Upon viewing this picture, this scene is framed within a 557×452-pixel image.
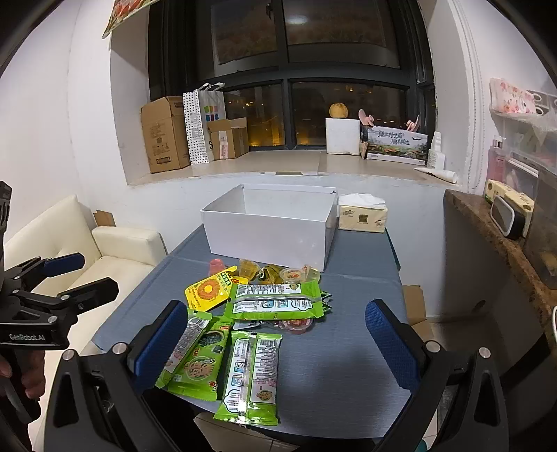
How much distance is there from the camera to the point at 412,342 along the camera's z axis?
67 mm

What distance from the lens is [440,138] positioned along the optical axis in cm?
60.9

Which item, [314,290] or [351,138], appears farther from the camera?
[351,138]

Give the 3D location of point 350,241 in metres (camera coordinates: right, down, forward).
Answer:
(0.196, 0.001, 0.531)

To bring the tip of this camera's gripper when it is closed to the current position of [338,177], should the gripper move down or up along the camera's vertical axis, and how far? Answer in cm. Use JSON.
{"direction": "up", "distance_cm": 24.0}

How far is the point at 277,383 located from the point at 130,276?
3.075 ft

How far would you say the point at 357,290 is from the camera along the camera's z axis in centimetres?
38.4

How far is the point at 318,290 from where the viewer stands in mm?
339

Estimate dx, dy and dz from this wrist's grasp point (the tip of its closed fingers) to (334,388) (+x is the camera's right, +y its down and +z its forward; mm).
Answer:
(80, 162, 101)

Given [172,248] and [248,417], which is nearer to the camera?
[248,417]

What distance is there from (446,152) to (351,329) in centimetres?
80.6

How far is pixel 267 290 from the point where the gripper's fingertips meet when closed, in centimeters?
21.9

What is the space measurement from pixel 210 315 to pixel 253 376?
0.122 meters

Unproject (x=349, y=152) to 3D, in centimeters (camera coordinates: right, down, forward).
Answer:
(36.0, -42.5, 91.9)

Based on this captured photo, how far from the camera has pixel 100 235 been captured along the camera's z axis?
39.52 inches

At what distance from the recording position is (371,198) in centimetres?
51.9

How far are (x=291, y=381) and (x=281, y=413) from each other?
49 millimetres

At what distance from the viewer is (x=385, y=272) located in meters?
0.415

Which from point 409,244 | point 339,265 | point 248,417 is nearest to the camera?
point 248,417

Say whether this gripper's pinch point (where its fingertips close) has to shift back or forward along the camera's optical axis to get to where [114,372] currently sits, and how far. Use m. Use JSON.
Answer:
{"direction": "back", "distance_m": 0.081}

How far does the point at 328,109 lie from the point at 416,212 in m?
0.748

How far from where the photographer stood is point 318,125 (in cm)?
105.6

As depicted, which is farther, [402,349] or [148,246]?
[148,246]

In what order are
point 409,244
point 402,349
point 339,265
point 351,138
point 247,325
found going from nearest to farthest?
1. point 402,349
2. point 247,325
3. point 339,265
4. point 409,244
5. point 351,138

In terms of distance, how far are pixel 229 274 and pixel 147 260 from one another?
0.769 m

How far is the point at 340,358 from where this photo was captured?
0.885ft

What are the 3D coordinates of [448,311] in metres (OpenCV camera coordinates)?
(0.925, 0.375, 0.809)
